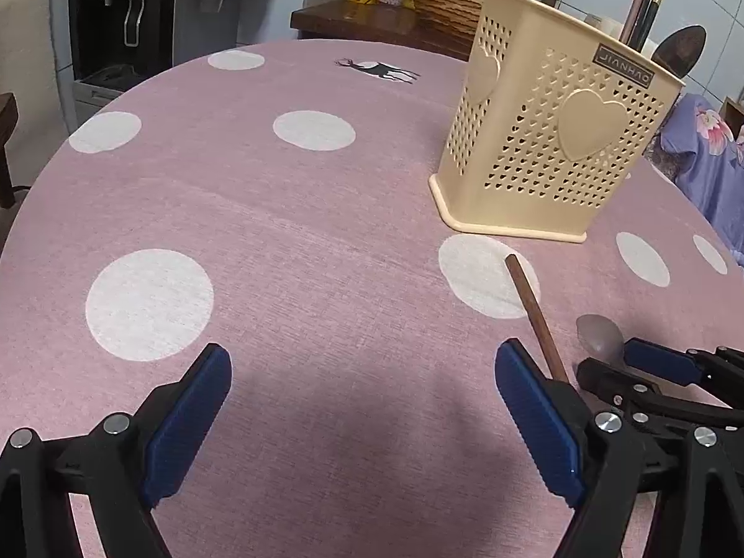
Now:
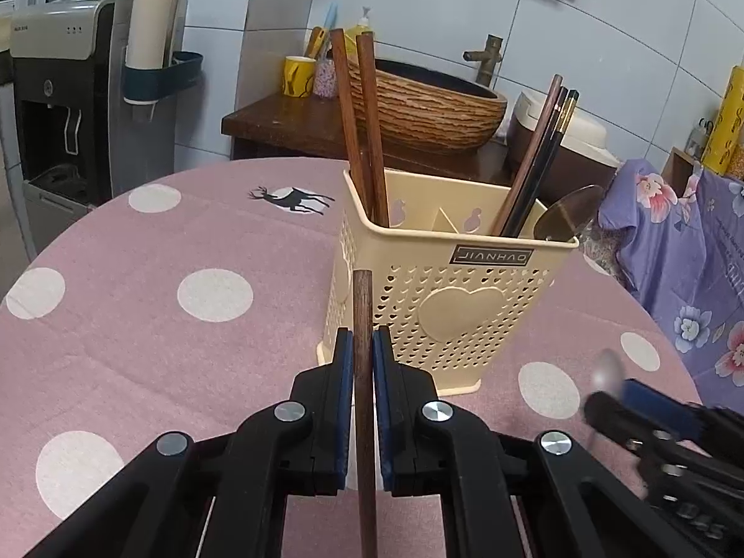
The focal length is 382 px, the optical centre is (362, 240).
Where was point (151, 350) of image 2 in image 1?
[246, 170]
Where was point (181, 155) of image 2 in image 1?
hidden
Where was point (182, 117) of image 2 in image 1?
[246, 15]
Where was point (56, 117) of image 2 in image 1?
[114, 15]
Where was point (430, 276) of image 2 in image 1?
[575, 71]
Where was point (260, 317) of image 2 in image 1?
[365, 150]
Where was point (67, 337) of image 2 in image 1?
[143, 163]
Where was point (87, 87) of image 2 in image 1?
out of view
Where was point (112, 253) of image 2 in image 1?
[194, 97]
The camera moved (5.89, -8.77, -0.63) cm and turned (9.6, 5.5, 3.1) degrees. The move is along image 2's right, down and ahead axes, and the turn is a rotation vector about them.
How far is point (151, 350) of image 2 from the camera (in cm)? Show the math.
Same point in image 1: (246, 170)
Lens distortion: too large to triangulate
Estimated depth ~ 25.9 cm
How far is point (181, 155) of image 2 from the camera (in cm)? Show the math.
Same point in image 1: hidden, so can't triangulate
Estimated depth ~ 88.4 cm
